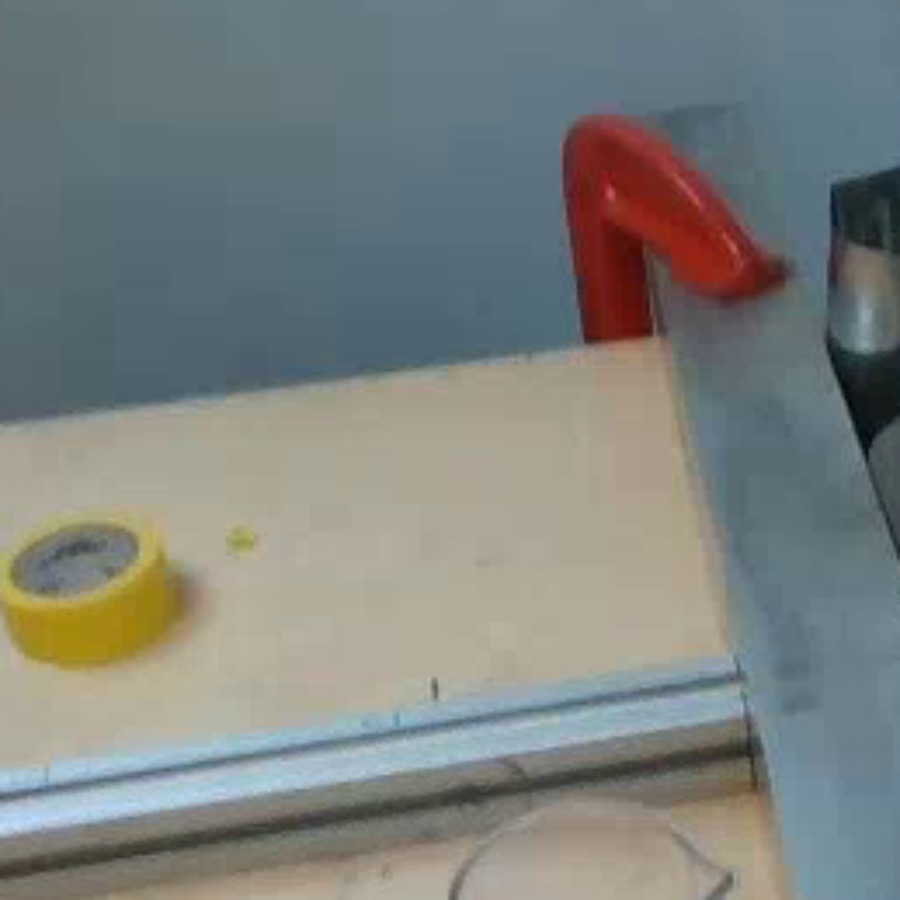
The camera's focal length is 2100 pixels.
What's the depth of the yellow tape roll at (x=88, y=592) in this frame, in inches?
Around 27.1 inches.
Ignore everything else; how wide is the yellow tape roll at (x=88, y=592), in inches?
Around 2.1 inches.
